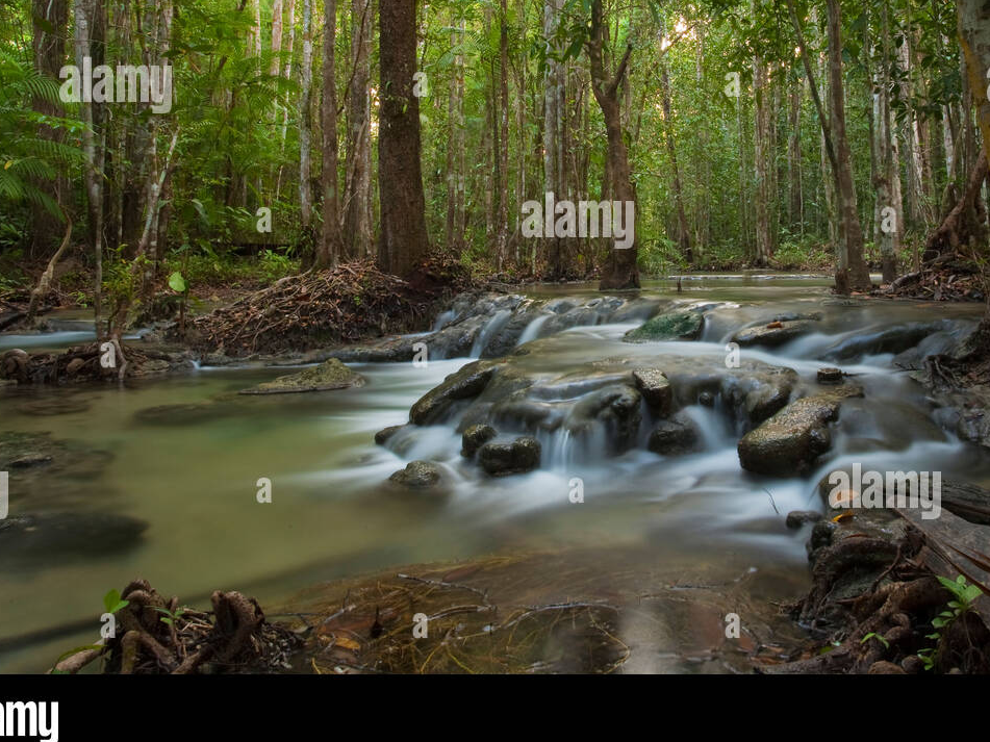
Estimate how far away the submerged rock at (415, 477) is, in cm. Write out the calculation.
Opposite edges: (388, 477), (443, 477)
Real size ≈ 37.0 cm
Size in pixels = 443 - 388 = 55 px
Focal length ≈ 690 px
Distance = focal length * real size / size in pixels = 690 * 37.0 / 55 = 464.2 cm
